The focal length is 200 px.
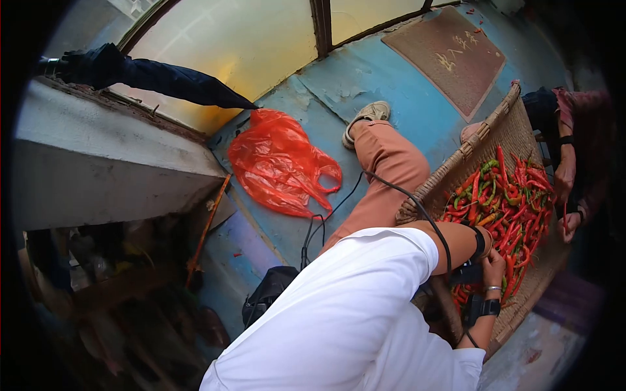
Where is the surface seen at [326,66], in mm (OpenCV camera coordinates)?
(39, -517, 728)

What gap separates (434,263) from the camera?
0.655 feet

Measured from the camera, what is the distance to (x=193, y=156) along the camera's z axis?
59.0 cm

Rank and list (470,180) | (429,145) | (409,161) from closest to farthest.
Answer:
(409,161)
(470,180)
(429,145)

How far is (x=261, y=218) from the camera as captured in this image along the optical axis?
2.436 ft

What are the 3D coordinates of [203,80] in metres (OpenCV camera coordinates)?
(-0.299, -0.285, 0.404)

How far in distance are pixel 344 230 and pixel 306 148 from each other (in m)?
0.409

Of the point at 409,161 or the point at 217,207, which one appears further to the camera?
the point at 217,207

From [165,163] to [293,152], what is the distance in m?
0.440

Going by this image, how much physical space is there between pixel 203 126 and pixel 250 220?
0.429m

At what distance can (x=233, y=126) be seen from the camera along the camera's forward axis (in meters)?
0.758

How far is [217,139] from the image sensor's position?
2.478ft

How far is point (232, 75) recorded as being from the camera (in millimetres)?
556

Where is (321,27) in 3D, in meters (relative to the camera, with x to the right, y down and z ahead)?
(0.015, -0.583, 0.546)

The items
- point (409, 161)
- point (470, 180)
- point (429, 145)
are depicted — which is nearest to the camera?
point (409, 161)

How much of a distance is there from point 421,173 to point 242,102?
1.984ft

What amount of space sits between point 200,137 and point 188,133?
0.080m

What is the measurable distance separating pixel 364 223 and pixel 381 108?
0.510m

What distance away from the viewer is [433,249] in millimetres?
198

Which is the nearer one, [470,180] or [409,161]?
[409,161]

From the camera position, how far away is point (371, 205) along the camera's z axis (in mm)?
343

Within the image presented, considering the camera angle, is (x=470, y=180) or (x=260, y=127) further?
(x=260, y=127)

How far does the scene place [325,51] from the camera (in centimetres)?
68.9
